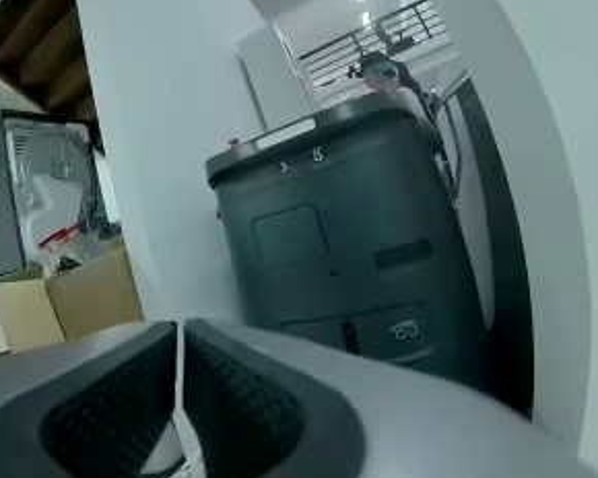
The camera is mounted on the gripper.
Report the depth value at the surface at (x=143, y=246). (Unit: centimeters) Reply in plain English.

That's 73.9 cm.

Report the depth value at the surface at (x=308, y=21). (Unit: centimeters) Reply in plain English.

Approximately 506.1 cm.

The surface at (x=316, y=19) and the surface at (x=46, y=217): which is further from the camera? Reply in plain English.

The surface at (x=316, y=19) is further.

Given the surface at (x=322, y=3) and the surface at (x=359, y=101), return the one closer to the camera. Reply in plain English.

The surface at (x=359, y=101) is closer.

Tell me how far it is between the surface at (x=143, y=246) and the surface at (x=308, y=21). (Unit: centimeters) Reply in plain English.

I'd say 592.0 cm.

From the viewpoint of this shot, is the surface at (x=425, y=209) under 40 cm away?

No

